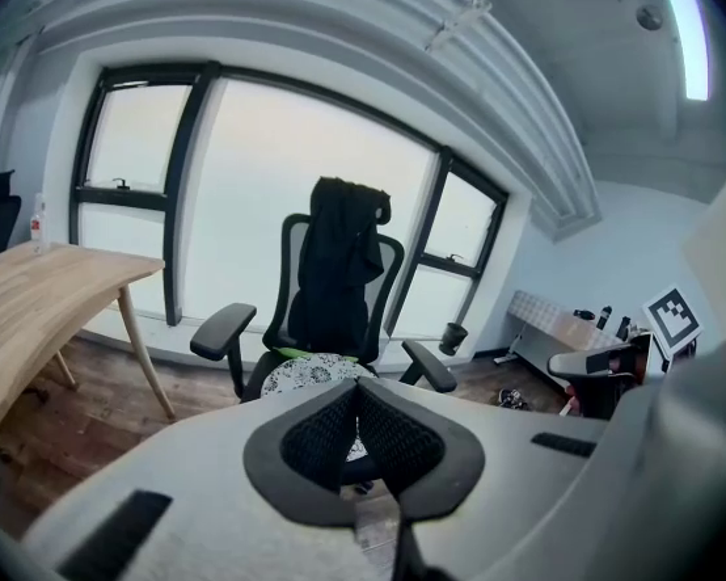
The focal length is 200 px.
<question>Please tell me the depth of pixel column 451, row 321 as seen from the camera. A rough figure will do.</question>
<answer>2033 millimeters.</answer>
<question>Along the viewing direction, how far away is the dark jacket at column 343, row 259? A rough figure will do.</question>
<answer>751 millimeters.</answer>
<question>How far back is pixel column 193, row 293 relative to the cushion at column 307, row 373, as seen by the camera? A rough figure will do.</question>
<answer>429 millimeters.</answer>
<question>What's the range from the camera to pixel column 406, row 297? A rough figure will do.</question>
<answer>1670 millimeters.</answer>
